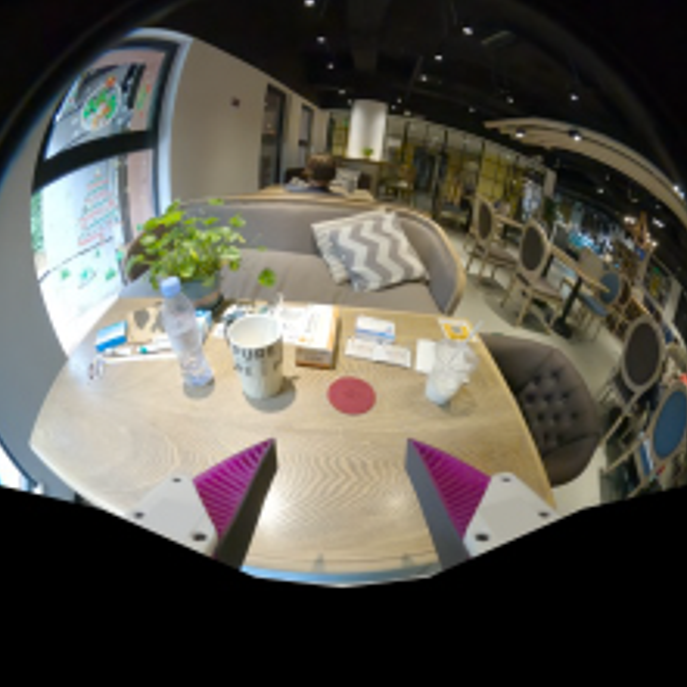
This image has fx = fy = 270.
- What's the distance between the round red coaster at x=352, y=396 and the light wooden table at x=352, y=461 in m? Answer in JSON.
- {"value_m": 0.14}
- How far do you reckon the pale cylindrical ribbed cup at x=256, y=355 is from the spot at x=231, y=216 in m? Answer in JSON.
- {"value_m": 1.41}
- Camera-to-round red coaster at x=352, y=396 range in m? Answer in JSON.
- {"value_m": 0.51}
- Does the pale cylindrical ribbed cup at x=256, y=355 appear closer to the camera than the spot at x=533, y=150 in this picture? Answer in JSON.
- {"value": true}
